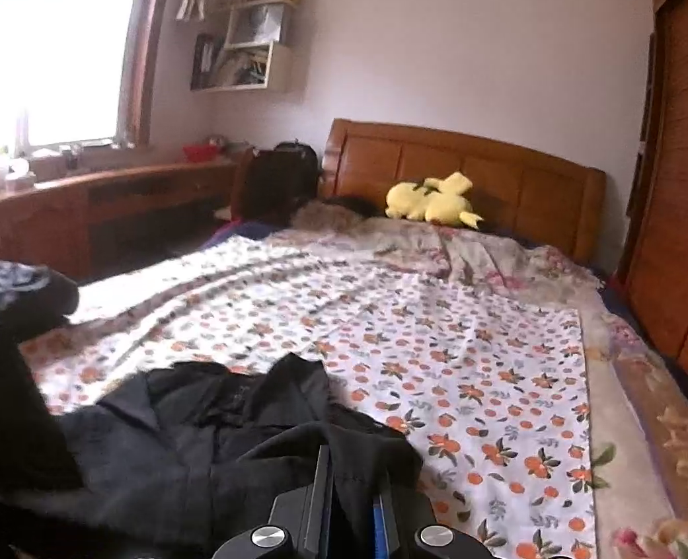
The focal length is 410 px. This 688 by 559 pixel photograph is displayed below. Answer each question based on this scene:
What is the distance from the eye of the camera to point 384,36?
2.048 m

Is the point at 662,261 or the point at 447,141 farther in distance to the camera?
the point at 447,141

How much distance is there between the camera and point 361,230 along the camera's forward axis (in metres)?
1.830

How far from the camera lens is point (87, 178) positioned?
138.2cm

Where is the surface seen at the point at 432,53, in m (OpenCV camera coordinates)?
(0.470, -1.286, 1.985)

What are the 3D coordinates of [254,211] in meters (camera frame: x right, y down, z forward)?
(-0.387, -0.305, 1.731)

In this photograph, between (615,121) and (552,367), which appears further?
(615,121)

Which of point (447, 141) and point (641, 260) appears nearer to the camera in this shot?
point (641, 260)

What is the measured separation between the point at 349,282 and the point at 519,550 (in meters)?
0.866

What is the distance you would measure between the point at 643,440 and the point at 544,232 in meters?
1.566

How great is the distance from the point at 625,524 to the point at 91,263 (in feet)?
5.904

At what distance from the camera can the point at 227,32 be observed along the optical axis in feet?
6.935

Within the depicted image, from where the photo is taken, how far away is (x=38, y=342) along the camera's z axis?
1.964 ft

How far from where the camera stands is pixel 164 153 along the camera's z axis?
86.74 inches

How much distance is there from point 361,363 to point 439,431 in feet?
0.694

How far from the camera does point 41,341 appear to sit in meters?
0.606

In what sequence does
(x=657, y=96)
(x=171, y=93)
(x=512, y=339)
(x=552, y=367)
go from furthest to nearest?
1. (x=171, y=93)
2. (x=657, y=96)
3. (x=512, y=339)
4. (x=552, y=367)

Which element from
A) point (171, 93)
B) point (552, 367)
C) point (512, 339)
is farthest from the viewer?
point (171, 93)

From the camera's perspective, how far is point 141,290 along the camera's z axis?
0.950m

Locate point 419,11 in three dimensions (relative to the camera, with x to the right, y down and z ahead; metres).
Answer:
(0.405, -1.565, 1.940)

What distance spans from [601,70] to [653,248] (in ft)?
3.670

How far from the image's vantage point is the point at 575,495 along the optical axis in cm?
40.1

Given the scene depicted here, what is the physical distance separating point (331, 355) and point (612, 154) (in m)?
1.955
